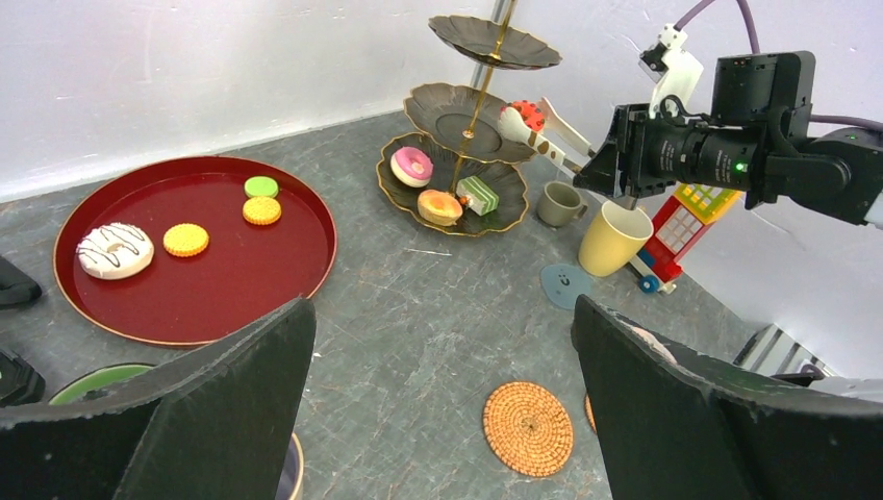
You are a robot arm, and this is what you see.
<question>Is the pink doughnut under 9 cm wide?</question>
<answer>yep</answer>
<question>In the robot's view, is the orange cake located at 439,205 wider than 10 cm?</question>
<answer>nope</answer>
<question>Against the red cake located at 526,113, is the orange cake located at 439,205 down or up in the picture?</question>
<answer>down</answer>
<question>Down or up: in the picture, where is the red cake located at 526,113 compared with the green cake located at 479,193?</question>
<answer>up</answer>
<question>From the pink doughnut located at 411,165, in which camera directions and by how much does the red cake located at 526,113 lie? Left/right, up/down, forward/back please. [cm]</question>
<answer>16.3 cm right, 5.5 cm up, 8.3 cm back</answer>
